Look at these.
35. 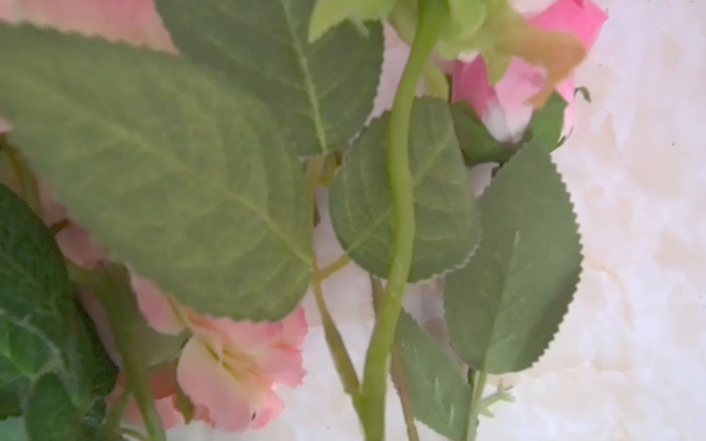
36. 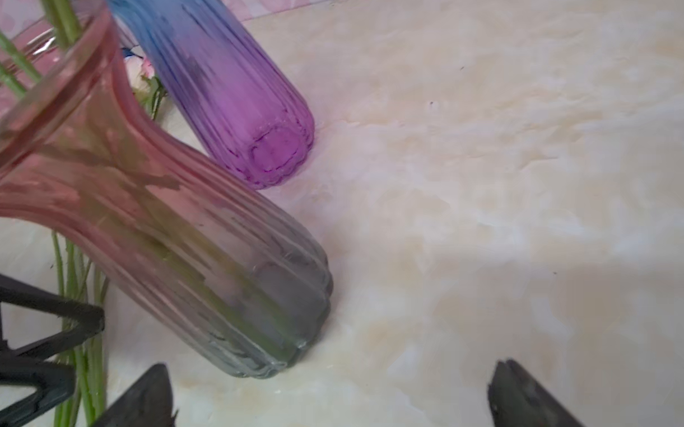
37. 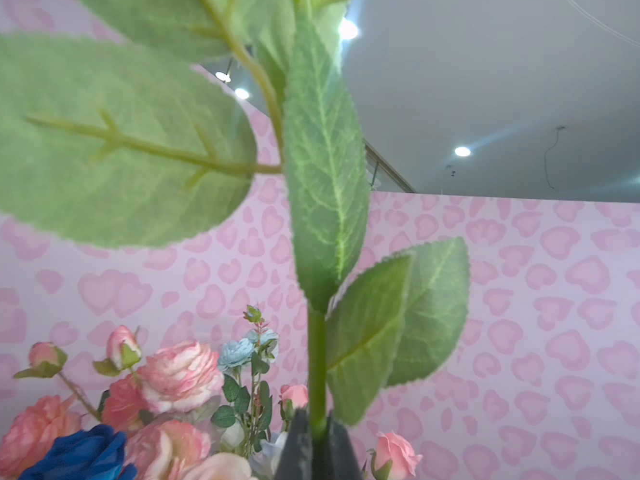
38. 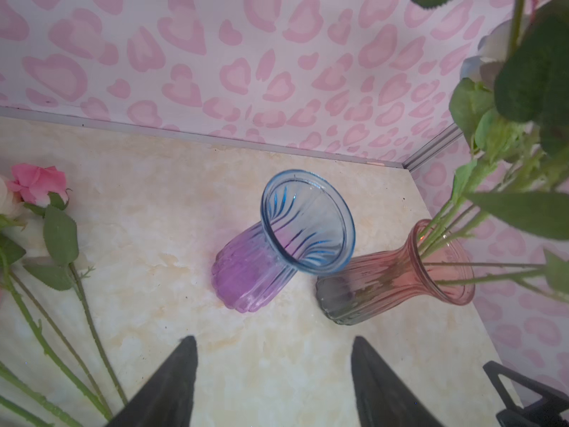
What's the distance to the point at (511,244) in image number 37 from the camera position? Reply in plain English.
I'd say 76 cm.

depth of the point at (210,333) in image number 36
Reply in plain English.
Around 21 cm.

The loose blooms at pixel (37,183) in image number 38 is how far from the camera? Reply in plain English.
The camera is 28 cm from the loose blooms at pixel (37,183) in image number 38.

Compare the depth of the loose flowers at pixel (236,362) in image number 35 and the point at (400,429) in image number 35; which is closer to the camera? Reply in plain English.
The loose flowers at pixel (236,362) in image number 35 is nearer the lens.

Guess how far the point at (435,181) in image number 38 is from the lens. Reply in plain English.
It's roughly 78 cm from the lens.

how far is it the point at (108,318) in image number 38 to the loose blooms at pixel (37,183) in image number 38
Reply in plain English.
Best guess: 18 cm.

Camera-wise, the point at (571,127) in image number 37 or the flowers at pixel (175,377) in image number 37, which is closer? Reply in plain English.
The flowers at pixel (175,377) in image number 37, by the look of it.

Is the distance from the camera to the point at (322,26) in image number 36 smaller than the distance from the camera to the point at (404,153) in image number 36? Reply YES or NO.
NO

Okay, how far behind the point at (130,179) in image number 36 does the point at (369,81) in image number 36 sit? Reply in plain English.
24 cm farther.

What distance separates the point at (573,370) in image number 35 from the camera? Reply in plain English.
Roughly 16 cm.

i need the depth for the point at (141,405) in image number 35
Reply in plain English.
Maybe 11 cm.

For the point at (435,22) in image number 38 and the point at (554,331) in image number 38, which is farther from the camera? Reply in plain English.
My answer is the point at (554,331) in image number 38.

